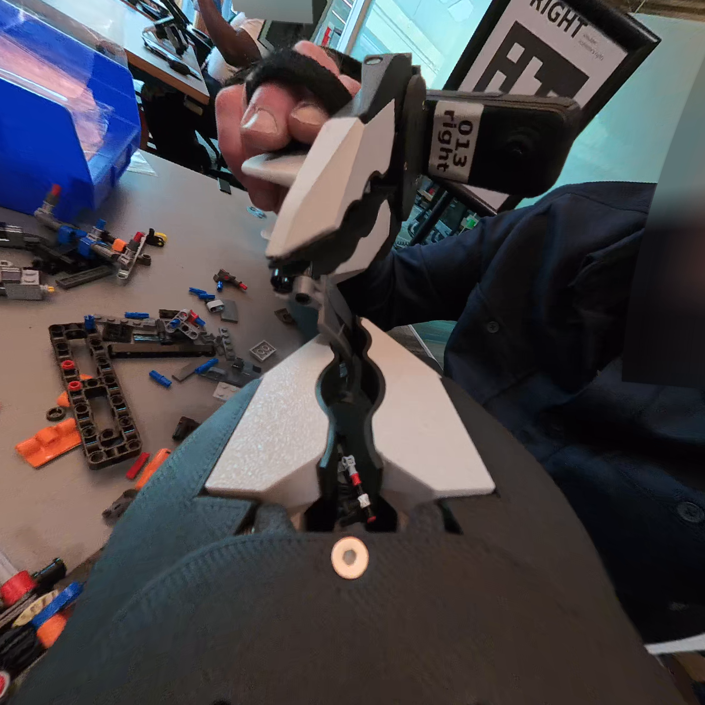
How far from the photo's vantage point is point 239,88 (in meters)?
0.16

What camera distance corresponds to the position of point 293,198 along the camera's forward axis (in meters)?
0.10

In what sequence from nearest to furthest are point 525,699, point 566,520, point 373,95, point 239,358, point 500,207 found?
point 525,699
point 566,520
point 373,95
point 239,358
point 500,207

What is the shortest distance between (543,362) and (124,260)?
42.2cm

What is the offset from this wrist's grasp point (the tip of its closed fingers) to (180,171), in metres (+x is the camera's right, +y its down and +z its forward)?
(-0.270, -0.268, 0.311)

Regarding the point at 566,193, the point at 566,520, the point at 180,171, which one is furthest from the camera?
the point at 180,171

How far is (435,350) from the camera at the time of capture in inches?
89.80

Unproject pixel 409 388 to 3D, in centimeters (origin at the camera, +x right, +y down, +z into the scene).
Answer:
(1.8, 1.1, 9.1)

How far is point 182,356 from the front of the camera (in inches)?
9.47

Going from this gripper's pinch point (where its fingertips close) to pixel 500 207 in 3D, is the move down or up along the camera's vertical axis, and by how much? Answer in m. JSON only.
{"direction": "up", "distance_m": 0.282}

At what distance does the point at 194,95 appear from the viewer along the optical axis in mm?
1135

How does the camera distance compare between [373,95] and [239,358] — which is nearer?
[373,95]

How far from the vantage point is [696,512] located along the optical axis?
0.22 metres

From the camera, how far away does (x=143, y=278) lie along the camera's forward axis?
276mm

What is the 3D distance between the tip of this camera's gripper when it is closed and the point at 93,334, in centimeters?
17.9

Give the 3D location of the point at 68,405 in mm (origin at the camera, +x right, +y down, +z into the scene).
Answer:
(-166, 31, 173)

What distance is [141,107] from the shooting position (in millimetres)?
1304

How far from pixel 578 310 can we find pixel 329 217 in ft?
1.00

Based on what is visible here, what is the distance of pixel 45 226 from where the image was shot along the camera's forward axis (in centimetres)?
23.6

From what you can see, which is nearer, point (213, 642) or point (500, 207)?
point (213, 642)

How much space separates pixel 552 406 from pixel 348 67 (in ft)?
1.12

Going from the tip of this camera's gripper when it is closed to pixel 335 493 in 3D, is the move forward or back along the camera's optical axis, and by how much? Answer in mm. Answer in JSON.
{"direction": "forward", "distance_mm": 68}

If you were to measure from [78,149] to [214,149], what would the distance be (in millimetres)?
2771

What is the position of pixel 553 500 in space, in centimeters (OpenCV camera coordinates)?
(4.2, 3.1, 6.1)

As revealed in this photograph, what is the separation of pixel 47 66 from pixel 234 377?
0.39 meters

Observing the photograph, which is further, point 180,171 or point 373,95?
point 180,171

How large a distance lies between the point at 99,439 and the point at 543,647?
0.20 m
